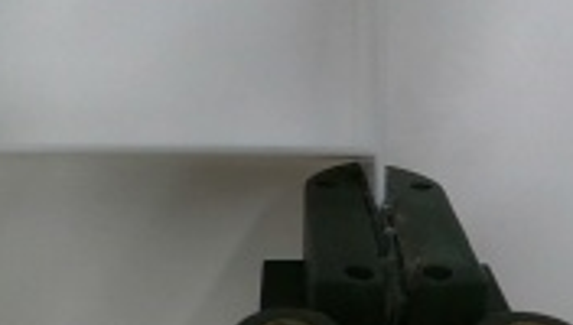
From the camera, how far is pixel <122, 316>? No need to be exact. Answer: 177 millimeters.
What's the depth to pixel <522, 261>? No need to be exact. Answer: Close to 174 millimeters.
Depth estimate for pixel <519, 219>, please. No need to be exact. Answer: The camera is 175 millimeters from pixel <519, 219>.
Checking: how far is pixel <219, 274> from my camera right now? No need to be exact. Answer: About 176 millimeters from the camera.
